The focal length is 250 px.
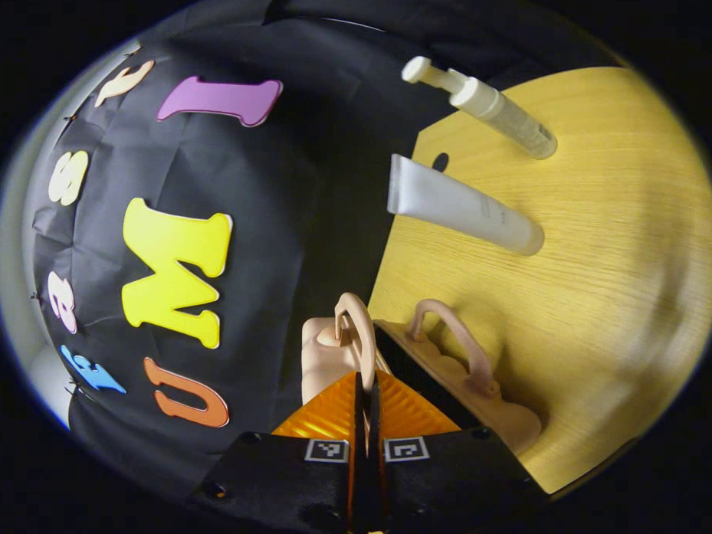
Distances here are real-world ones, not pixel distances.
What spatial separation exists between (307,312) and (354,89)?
0.569 m

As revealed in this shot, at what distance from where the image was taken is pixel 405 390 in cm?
10.7

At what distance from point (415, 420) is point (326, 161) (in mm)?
482

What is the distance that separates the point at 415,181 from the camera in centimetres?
13.9

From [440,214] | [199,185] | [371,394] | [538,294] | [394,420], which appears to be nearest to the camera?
[394,420]

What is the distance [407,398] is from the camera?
0.329ft

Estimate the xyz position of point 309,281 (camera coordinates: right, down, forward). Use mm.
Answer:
(-94, 33, 479)

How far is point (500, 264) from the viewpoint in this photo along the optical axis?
25.8 centimetres

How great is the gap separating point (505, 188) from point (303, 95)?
45.3cm

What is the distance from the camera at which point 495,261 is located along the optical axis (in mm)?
266

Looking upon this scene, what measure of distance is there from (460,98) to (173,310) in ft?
2.088

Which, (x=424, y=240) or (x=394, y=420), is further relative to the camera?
(x=424, y=240)

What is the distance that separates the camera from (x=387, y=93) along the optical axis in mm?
412

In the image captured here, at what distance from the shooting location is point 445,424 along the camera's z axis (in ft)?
0.245

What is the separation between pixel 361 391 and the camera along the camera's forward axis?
0.358 feet

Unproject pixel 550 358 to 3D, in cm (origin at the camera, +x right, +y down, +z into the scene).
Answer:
(18.2, 9.9, 15.8)

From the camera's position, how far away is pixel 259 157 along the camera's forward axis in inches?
15.85

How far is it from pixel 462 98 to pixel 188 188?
0.492 metres

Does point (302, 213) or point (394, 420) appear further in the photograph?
point (302, 213)

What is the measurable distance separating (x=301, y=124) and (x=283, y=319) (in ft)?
1.512

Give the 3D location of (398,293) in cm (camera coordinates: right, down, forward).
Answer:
(8.2, 5.8, 46.5)

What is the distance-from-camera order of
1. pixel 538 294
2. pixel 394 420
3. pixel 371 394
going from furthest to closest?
pixel 538 294, pixel 371 394, pixel 394 420

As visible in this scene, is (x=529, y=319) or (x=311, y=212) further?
(x=311, y=212)
